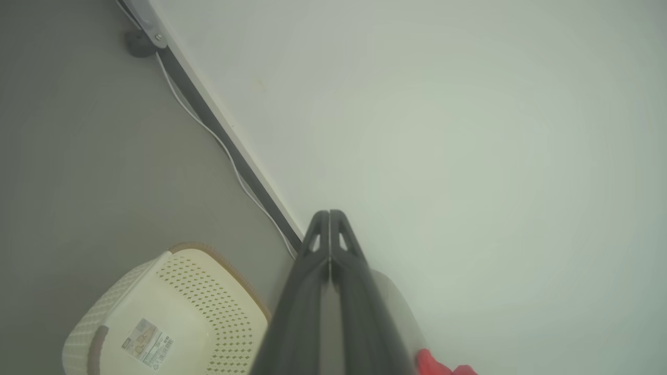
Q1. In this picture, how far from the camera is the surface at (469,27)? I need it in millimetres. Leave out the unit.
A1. 506

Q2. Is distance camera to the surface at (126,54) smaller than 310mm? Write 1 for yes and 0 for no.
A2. 0

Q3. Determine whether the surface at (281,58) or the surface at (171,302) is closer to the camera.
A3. surface at (171,302)

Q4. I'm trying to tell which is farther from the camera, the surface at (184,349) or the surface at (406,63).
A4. surface at (406,63)

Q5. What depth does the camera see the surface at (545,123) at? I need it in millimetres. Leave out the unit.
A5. 583

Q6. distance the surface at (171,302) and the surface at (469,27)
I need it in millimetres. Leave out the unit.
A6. 817

